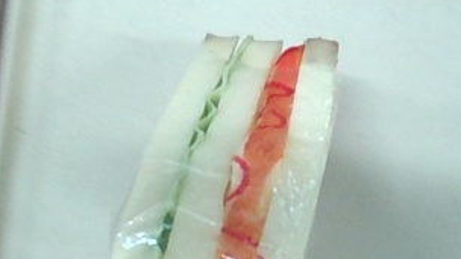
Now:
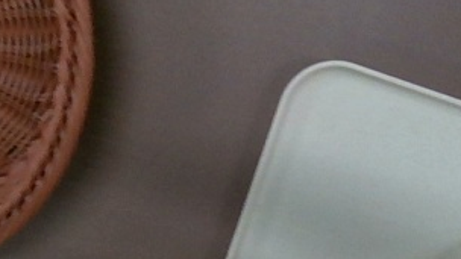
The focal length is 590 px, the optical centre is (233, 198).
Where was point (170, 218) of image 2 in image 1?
out of view
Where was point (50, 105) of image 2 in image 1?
out of view
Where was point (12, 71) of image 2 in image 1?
out of view
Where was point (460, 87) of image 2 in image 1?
out of view
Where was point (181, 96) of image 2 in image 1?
out of view
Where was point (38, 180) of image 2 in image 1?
out of view
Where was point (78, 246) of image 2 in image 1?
out of view
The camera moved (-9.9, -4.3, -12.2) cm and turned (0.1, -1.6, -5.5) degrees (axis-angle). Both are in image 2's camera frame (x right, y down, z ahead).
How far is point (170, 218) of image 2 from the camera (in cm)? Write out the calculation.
Same point in image 1: out of view, so can't triangulate
Estimated depth ≈ 39.9 cm
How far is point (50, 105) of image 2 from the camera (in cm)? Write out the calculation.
Same point in image 1: out of view, so can't triangulate
Estimated depth ≈ 37.7 cm
